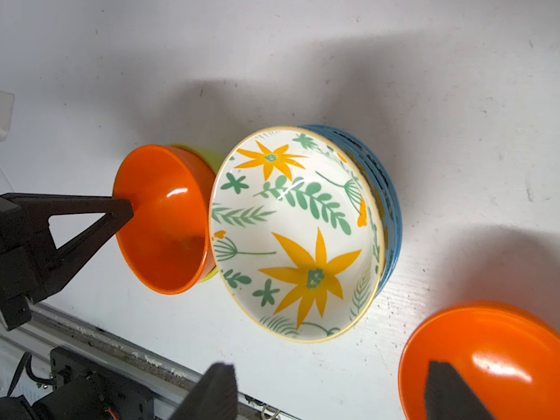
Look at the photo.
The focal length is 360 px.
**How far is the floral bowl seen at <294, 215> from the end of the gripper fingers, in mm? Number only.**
173

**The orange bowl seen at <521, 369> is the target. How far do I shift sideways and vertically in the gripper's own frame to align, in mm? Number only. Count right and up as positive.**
[126, -121]

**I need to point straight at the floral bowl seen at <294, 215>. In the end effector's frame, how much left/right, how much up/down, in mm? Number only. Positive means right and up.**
[-27, -53]

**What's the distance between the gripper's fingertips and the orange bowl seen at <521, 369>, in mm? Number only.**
199

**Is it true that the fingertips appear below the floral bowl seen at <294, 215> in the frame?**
yes

